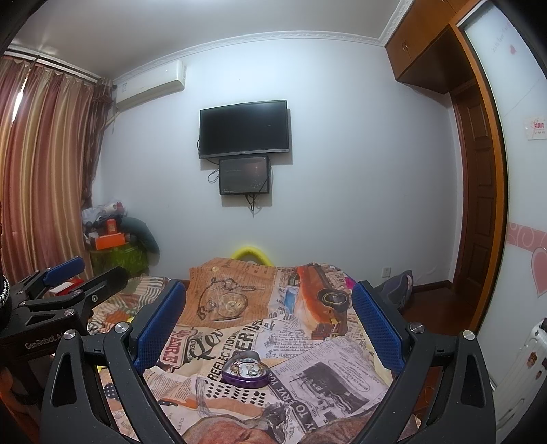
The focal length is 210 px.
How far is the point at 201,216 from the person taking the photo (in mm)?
1727

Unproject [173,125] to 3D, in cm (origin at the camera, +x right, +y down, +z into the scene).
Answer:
(-84.1, -91.3, 163.8)

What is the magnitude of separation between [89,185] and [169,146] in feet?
3.397

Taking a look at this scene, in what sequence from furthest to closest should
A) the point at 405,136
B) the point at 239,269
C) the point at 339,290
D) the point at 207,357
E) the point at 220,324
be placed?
the point at 405,136 > the point at 239,269 > the point at 339,290 > the point at 220,324 > the point at 207,357

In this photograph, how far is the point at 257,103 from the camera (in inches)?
58.17

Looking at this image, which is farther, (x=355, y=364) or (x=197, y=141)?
(x=197, y=141)

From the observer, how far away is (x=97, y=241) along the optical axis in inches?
50.60

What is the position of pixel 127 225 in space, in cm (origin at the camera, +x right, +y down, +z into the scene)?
(-117.3, 0.1, 151.5)

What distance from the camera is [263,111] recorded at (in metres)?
1.482

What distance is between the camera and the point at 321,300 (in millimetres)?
830

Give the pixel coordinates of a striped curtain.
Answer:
[44,178]

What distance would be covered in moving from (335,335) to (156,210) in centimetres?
179.2

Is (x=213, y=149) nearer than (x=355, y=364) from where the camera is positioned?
No

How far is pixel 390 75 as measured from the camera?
1.337m

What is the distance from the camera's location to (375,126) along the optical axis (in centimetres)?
145.1

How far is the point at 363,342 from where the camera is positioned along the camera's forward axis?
0.560 meters

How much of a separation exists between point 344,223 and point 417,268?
0.912 meters

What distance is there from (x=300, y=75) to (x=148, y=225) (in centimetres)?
193.3
